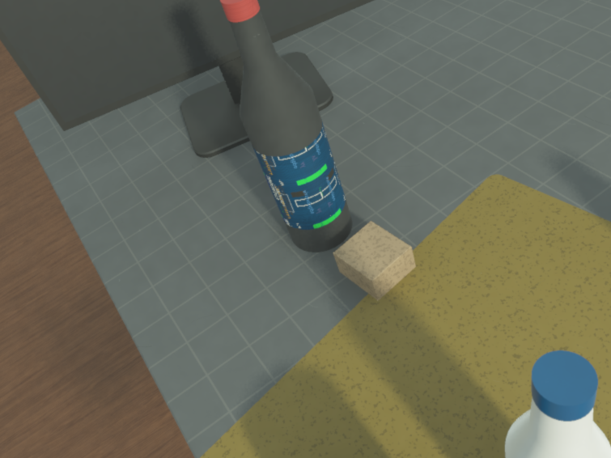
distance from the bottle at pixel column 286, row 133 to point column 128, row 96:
38.3cm.
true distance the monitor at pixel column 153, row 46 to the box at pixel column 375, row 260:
44.3cm.
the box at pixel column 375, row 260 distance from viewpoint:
63.5cm.
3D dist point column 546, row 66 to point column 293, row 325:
49.6cm.
